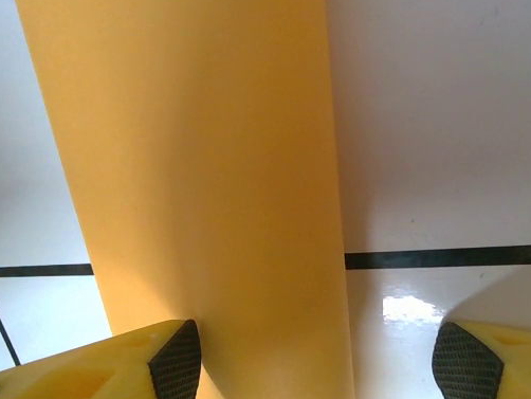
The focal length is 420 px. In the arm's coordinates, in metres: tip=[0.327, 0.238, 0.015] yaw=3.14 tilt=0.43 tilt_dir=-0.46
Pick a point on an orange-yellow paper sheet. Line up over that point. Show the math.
Orange-yellow paper sheet: pixel (178, 44)
Where the gripper would land: (325, 335)
Offset right in the image ≈ -0.031 m
Offset up in the image ≈ 0.064 m
Image right, in the arm's axes = (cos(yaw), sin(yaw)) = (cos(3.14), sin(3.14)) = (-1.000, 0.002)
Image up, in the arm's axes = (-sin(yaw), cos(yaw)) = (-0.002, -1.000)
Move = offset right × image right + offset up × image up = -0.031 × (-1.000, 0.002) + 0.064 × (-0.002, -1.000) = (0.031, -0.064) m
New position = tip + move = (0.327, 0.238) + (0.031, -0.064) = (0.358, 0.174) m
Distance to move = √(0.031² + (-0.064)²) = 0.071 m
Lined up before moving (within 0.02 m)? 0.071 ≥ 0.02, so no
